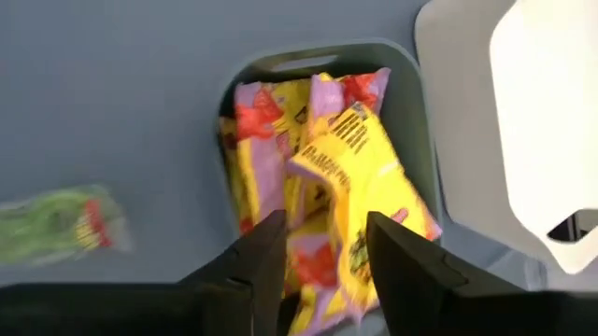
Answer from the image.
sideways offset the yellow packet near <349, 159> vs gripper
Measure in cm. 1.0 cm to the right.
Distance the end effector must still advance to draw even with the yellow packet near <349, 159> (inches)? Approximately 1.2 in.
